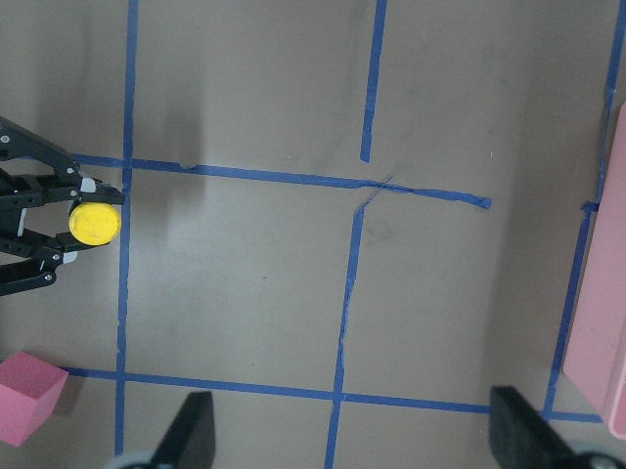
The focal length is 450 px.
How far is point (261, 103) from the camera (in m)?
0.456
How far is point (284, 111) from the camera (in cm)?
45.7
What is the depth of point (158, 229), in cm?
47.8
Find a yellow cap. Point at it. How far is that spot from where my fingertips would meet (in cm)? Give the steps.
Where the fingertips would meet: pixel (348, 399), depth ≈ 16.0 cm
Yellow cap: pixel (94, 222), depth ≈ 36.5 cm
Forward = object depth − fingertip depth = 36.5 − 16.0 = 20.5 cm
Right of the fingertips ≈ -18.9 cm
Down from the fingertips ≈ -6.9 cm
Straight-line distance = √(forward² + right² + down²) = √(20.5² + (-18.9)² + (-6.9)²) = 28.7 cm
